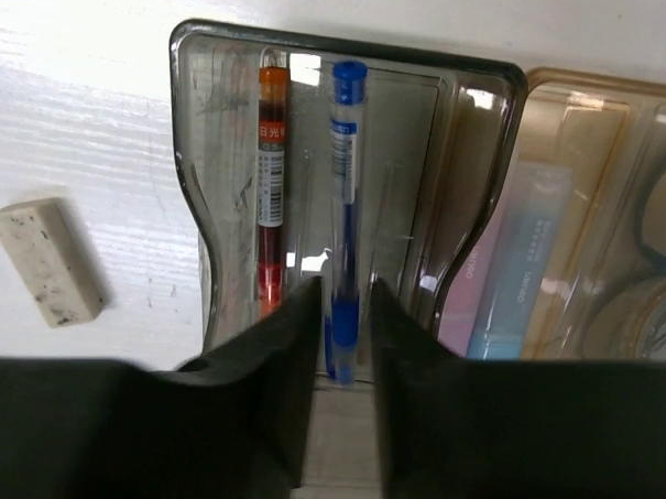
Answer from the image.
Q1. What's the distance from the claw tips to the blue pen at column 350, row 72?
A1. 2.8 inches

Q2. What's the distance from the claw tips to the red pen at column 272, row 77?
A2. 3.0 inches

